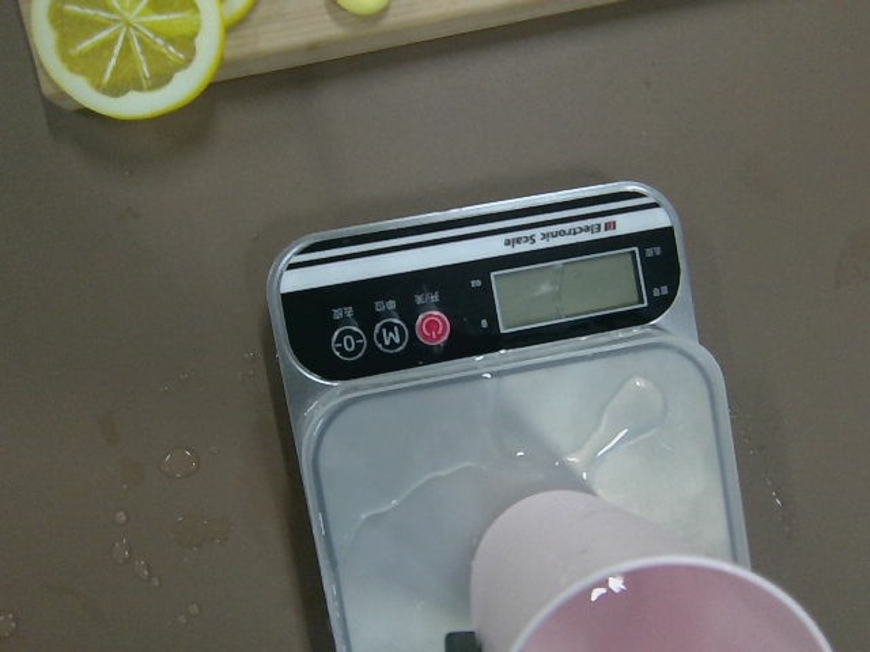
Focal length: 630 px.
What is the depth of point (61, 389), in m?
0.224
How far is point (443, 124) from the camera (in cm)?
23.6
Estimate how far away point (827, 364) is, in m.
0.259
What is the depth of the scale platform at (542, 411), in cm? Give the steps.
True size ≈ 14.2 cm
Edges: (299, 458), (721, 378)
Size in the image = sqrt((721 - 299)^2 + (458 - 378)^2) = 430 px
Depth = focal length * true size / size in the image = 630 * 14.2 / 430 = 20.8 cm
